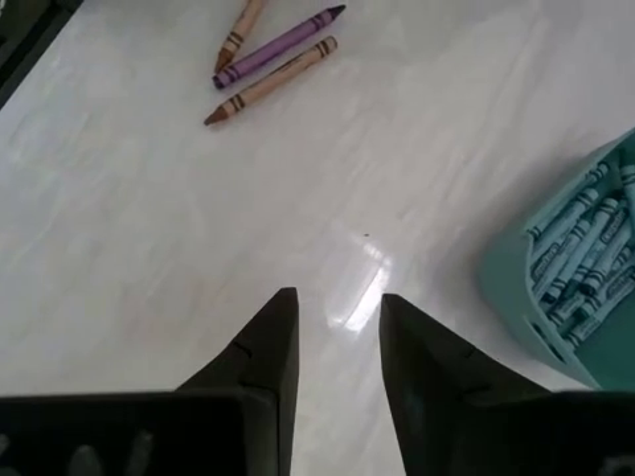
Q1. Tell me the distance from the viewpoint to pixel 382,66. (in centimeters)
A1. 26.6cm

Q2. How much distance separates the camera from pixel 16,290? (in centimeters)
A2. 20.9cm

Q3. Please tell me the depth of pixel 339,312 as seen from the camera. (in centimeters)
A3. 24.4cm

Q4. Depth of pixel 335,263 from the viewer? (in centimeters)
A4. 24.7cm

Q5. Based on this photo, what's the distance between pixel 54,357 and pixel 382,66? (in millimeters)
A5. 249mm

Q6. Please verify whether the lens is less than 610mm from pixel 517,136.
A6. Yes

